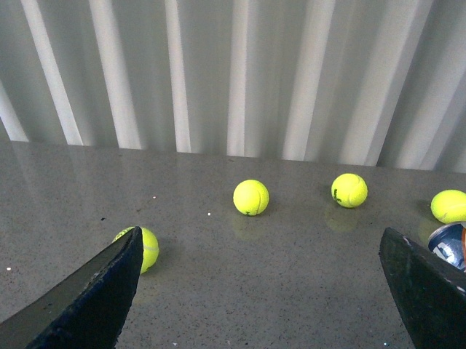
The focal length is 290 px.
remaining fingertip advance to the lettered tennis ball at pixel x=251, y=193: 369 millimetres
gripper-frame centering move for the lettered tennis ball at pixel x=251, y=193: 26 millimetres to the right, then 218 millimetres down
